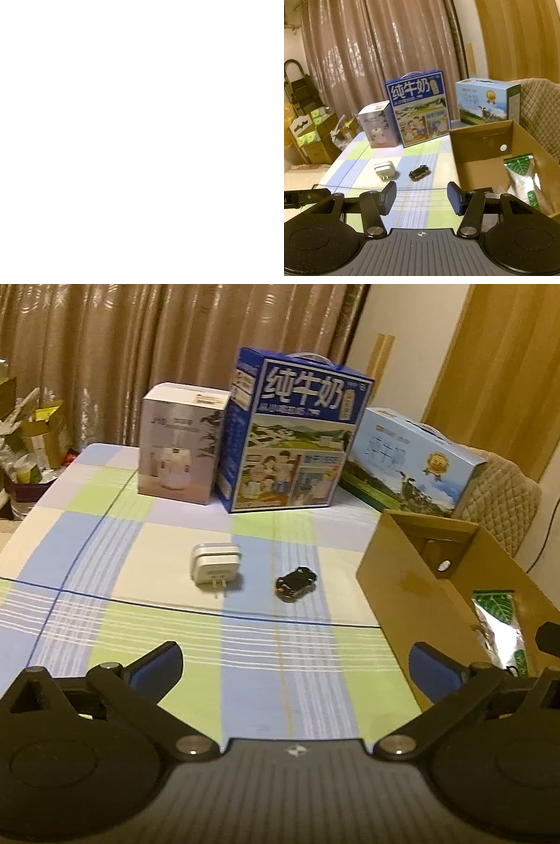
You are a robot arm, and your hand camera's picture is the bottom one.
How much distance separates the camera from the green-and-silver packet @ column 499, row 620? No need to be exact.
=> 41 cm
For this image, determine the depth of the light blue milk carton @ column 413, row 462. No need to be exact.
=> 65 cm
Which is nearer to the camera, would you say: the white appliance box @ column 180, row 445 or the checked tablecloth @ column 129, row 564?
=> the checked tablecloth
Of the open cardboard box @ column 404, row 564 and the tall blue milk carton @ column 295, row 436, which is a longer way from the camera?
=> the tall blue milk carton
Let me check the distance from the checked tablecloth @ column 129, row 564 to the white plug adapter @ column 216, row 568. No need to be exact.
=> 13 cm
